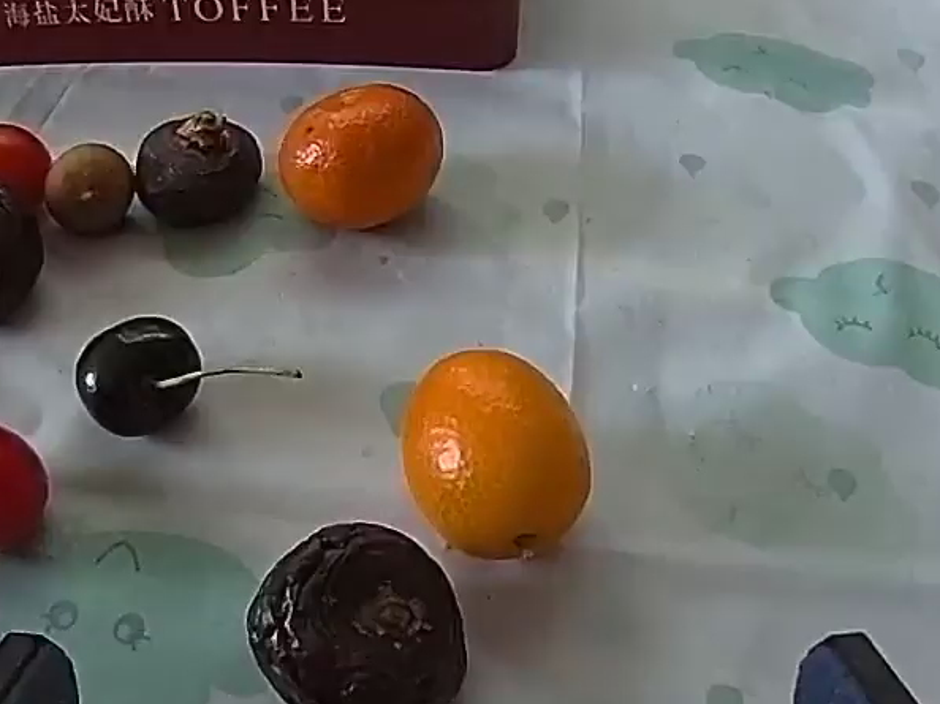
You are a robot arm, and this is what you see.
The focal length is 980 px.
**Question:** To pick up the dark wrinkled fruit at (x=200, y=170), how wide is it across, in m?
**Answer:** 0.034

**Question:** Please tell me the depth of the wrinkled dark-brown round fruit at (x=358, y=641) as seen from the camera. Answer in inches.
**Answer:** 6.2

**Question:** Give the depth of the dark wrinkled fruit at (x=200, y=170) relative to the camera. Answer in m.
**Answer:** 0.248

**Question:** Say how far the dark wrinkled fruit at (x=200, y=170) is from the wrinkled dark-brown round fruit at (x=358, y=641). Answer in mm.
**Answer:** 142

